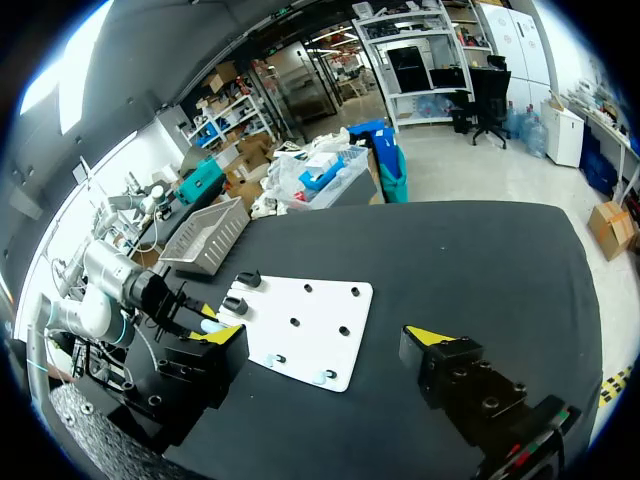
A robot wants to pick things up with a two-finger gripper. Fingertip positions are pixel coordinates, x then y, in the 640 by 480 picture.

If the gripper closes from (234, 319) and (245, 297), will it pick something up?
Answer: Yes

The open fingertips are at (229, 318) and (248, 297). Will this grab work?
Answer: Yes

